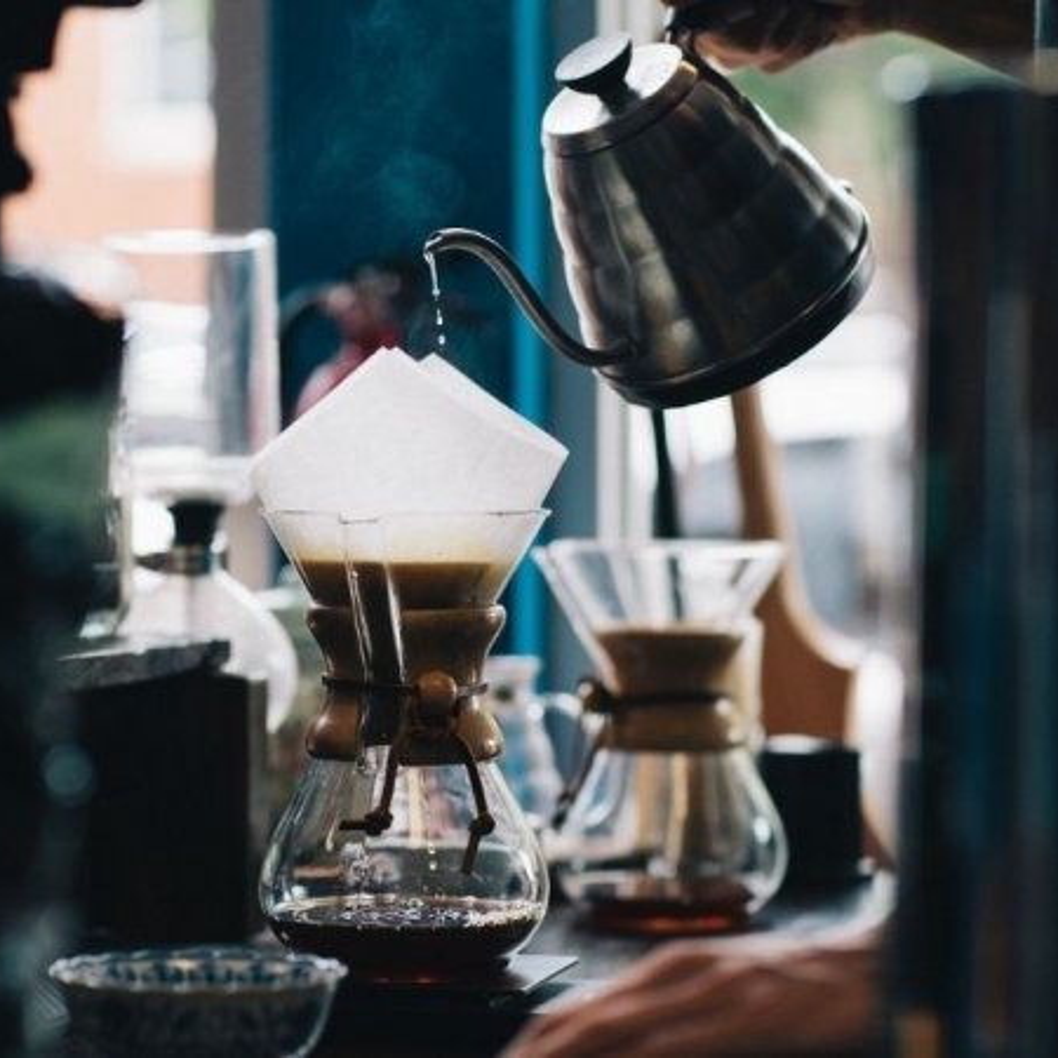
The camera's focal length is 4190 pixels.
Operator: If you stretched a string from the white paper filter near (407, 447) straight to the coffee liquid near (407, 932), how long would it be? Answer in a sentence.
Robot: The coffee liquid near (407, 932) lies at a distance from the white paper filter near (407, 447) of about 0.22 meters.
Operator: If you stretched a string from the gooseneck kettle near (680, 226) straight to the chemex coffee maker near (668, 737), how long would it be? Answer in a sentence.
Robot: The chemex coffee maker near (668, 737) lies at a distance from the gooseneck kettle near (680, 226) of about 0.35 meters.
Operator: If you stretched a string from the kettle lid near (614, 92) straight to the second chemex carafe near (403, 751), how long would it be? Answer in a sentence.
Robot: The second chemex carafe near (403, 751) lies at a distance from the kettle lid near (614, 92) of about 0.34 meters.
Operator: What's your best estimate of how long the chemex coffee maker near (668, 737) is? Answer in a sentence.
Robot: Measured along its longest side, the chemex coffee maker near (668, 737) is about 0.21 meters.
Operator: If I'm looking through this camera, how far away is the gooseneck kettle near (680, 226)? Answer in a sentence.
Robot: The gooseneck kettle near (680, 226) sits 2.00 meters from the camera.
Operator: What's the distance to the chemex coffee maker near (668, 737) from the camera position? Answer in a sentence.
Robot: In this image, the depth of the chemex coffee maker near (668, 737) is roughly 2.25 meters.
